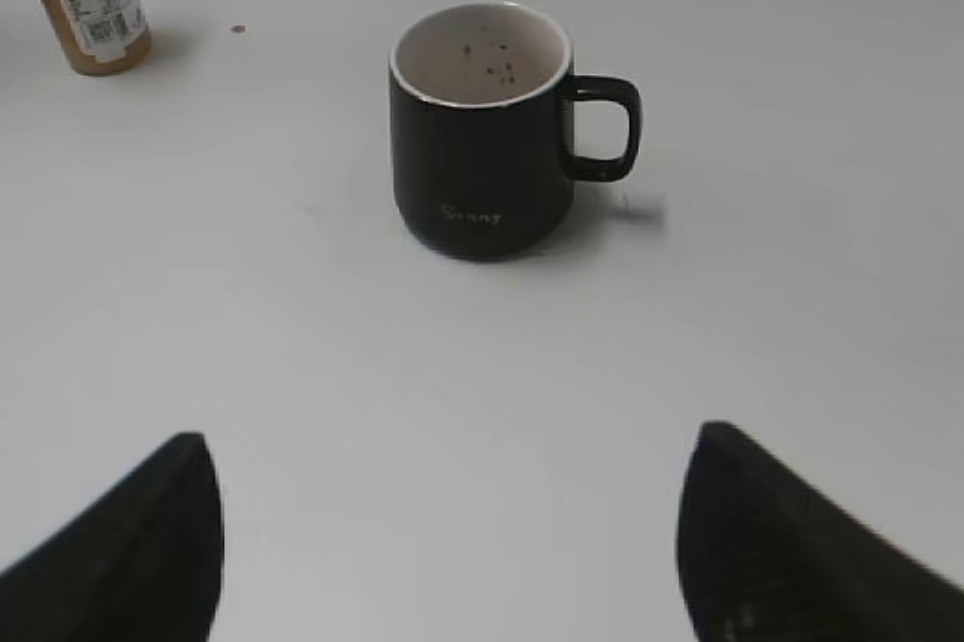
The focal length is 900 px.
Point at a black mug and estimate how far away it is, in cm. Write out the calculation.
Location: (486, 89)
Opposite edges: (516, 4), (516, 252)
Span in the image = 252 - 4 = 248 px
Actual span: about 11.4 cm
Distance = focal length * actual span / span in the image = 900 * 11.4 / 248 = 41.4 cm
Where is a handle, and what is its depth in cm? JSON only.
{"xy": [580, 89], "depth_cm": 39.4}
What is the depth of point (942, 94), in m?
0.495
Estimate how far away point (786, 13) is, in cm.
55.1
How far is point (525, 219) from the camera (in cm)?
41.4
